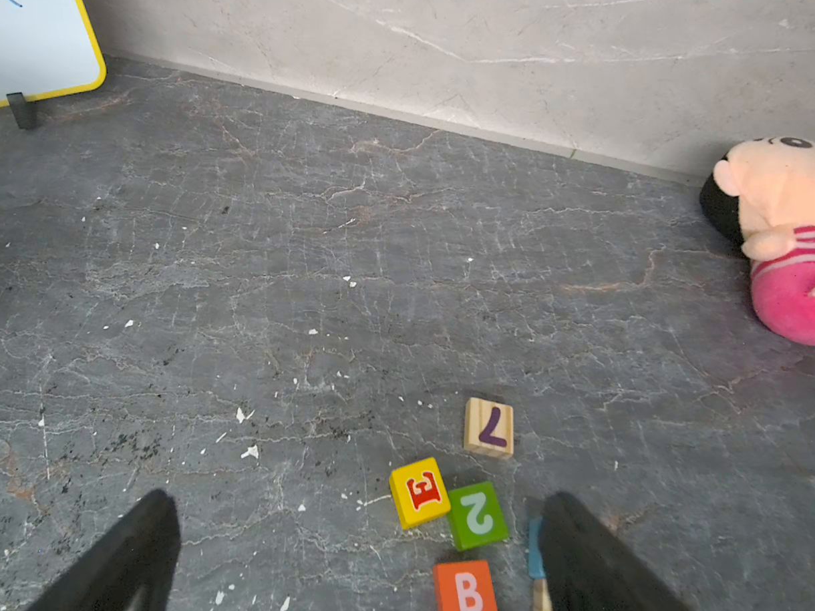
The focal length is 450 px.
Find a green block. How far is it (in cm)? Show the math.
Pixel: (477, 519)
Endpoints: (448, 522), (501, 509)
Size in pixels = sqrt((501 - 448)^2 + (522 - 509)^2) = 55 px
Actual size: about 3.3 cm
Depth = focal length * actual size / size in pixels = 450 * 3.3 / 55 = 27.0 cm
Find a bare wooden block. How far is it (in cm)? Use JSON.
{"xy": [490, 419], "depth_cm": 30.3}
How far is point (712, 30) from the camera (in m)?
0.407
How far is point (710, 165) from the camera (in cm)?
49.9
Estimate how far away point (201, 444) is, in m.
0.294
